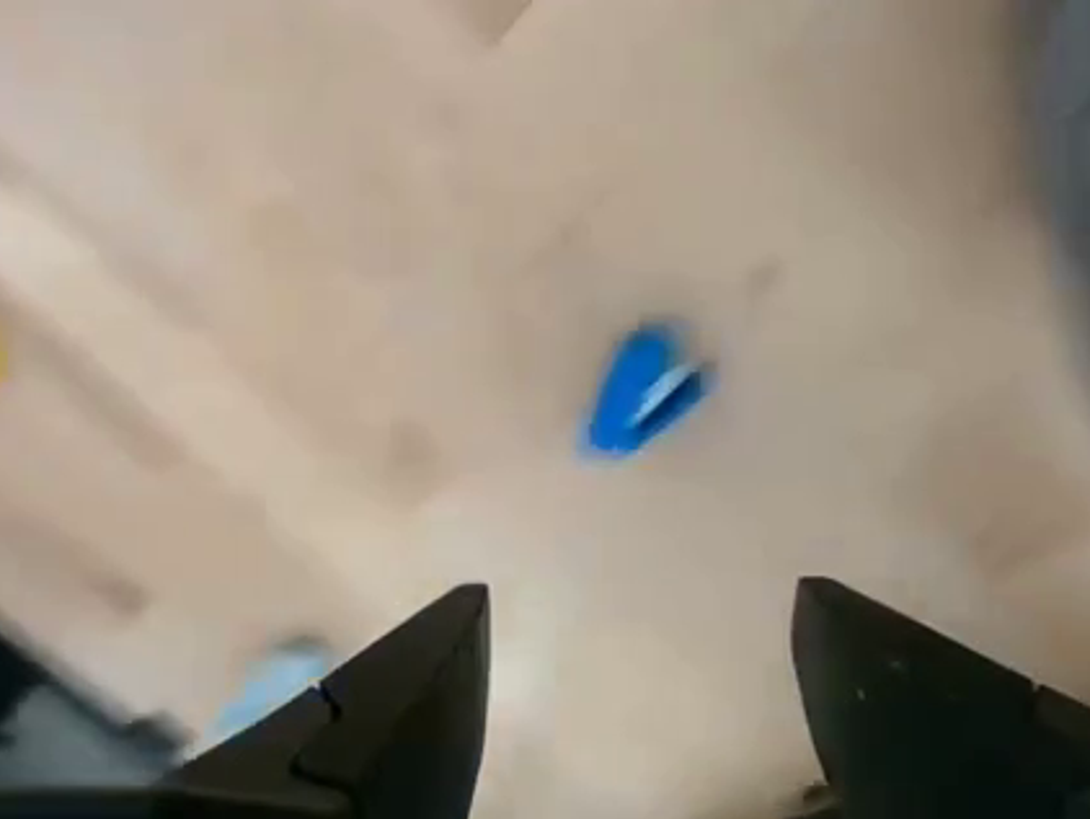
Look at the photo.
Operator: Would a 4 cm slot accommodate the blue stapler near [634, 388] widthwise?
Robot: Yes.
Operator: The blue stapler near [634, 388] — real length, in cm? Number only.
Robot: 3.5
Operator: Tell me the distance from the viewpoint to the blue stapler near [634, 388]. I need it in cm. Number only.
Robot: 24.1
